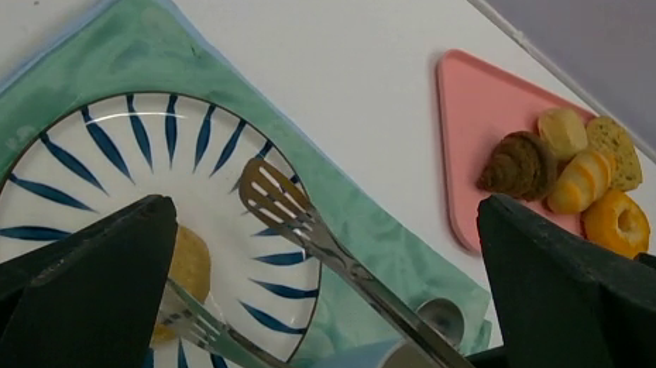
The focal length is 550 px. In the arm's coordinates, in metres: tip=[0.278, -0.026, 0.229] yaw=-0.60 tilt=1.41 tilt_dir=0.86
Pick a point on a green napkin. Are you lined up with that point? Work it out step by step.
Green napkin: at (136, 43)
Going straight down, the gripper lands at: (114, 323)
Error right in the picture ≈ -0.022 m (measured parallel to the ground, though from here the point appears right of the landing spot)
Error up in the picture ≈ 0.176 m
Picture right, in the arm's axes = (cos(yaw), sin(yaw)) = (cos(-0.60), sin(-0.60)) = (0.825, -0.565)
Picture up, in the arm's axes = (-sin(yaw), cos(yaw)) = (0.565, 0.825)
Move = error right * picture right + error up * picture up = -0.022 * (0.825, -0.565) + 0.176 * (0.565, 0.825) = (0.081, 0.158) m
Goal = tip + move = (0.278, -0.026) + (0.081, 0.158) = (0.359, 0.132) m
Distance to move = sqrt(0.081^2 + 0.158^2) = 0.178 m
Lined up (within 0.02 m)? 0.178 >= 0.02, so no
